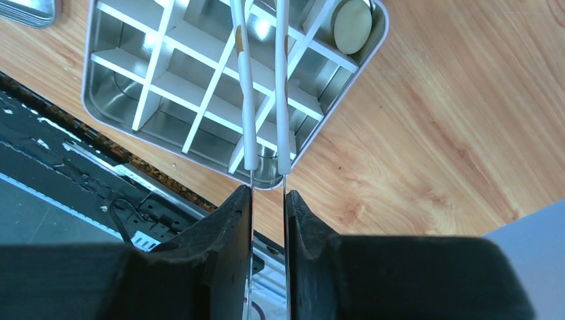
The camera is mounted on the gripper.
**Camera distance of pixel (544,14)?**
About 0.228 m.

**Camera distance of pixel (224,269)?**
About 0.071 m.

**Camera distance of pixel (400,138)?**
About 0.301 m.

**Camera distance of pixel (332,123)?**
About 0.294 m.

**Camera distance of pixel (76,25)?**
About 0.247 m.

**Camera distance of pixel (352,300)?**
About 0.030 m.

